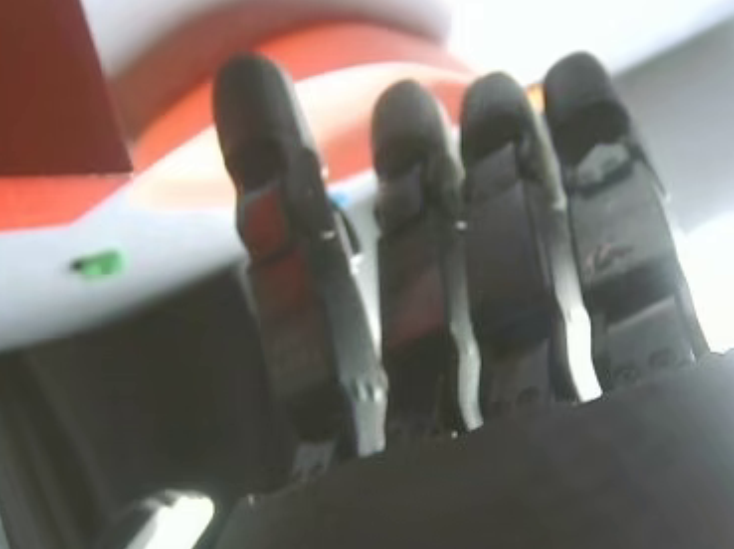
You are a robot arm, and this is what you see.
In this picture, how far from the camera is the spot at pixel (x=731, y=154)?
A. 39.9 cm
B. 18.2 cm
A
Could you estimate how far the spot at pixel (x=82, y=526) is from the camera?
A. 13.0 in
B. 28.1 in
B
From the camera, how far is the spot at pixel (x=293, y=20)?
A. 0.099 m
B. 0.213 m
B
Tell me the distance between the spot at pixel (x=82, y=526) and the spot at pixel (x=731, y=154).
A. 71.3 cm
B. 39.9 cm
A
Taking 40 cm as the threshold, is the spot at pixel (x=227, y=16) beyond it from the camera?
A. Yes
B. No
B
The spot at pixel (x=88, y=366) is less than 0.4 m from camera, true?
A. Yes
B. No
B
